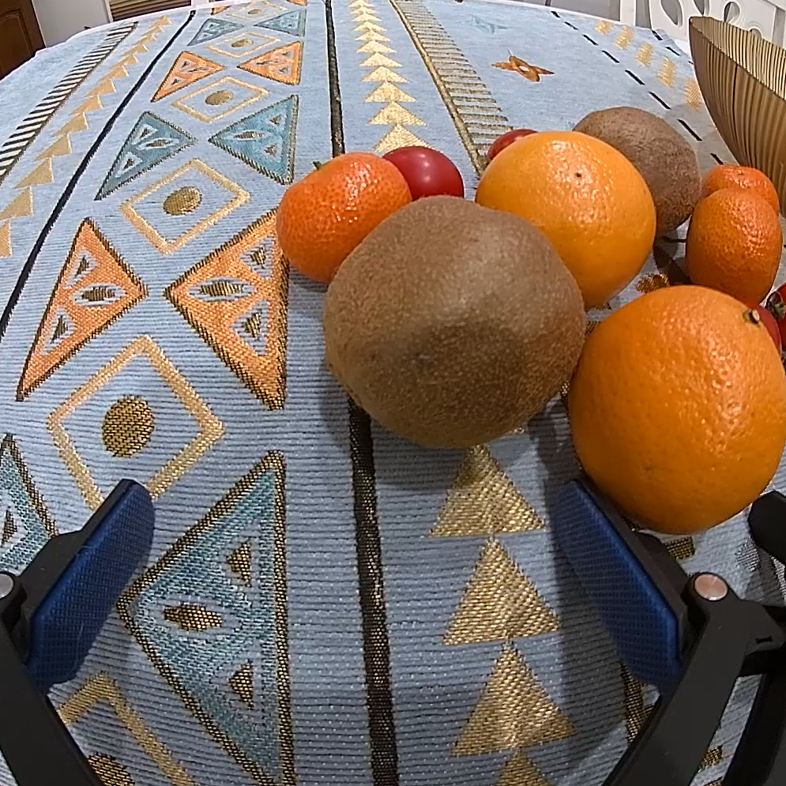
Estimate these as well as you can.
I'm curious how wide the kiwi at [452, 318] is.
It measures about 54 mm.
